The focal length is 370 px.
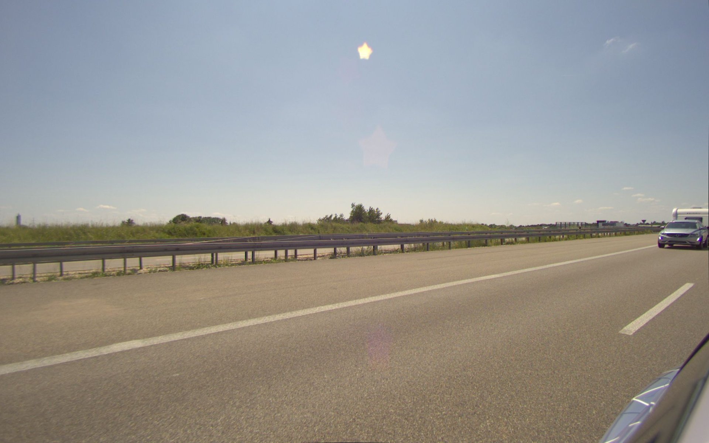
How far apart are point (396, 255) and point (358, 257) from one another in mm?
1854

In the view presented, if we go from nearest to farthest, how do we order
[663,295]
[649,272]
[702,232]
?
[663,295], [649,272], [702,232]

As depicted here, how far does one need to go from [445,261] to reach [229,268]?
7414mm

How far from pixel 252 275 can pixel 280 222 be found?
893 inches

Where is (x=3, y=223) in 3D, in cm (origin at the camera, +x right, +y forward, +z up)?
(-1917, 2028, -36)

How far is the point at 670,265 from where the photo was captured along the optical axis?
1207cm

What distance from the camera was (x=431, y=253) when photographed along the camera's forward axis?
16.7 metres

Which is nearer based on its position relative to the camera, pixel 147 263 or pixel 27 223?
pixel 147 263

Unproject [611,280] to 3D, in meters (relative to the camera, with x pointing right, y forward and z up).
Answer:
(6.50, 9.10, -1.52)

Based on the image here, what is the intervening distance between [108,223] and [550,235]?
108 feet

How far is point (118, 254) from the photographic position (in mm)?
10301

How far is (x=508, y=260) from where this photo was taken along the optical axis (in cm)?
1352

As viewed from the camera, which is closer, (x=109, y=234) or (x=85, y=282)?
(x=85, y=282)

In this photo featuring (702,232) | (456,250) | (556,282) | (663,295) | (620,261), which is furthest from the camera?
(702,232)

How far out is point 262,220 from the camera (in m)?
31.3

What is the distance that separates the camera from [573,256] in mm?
15201

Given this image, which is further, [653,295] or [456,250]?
[456,250]

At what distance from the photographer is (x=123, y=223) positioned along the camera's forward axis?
80.1 ft

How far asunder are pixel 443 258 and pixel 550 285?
5968 millimetres

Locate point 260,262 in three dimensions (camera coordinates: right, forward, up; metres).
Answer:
(-3.14, 12.89, -1.53)

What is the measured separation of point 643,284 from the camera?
8503 mm

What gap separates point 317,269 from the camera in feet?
36.1

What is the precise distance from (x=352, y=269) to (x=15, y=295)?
7.75m
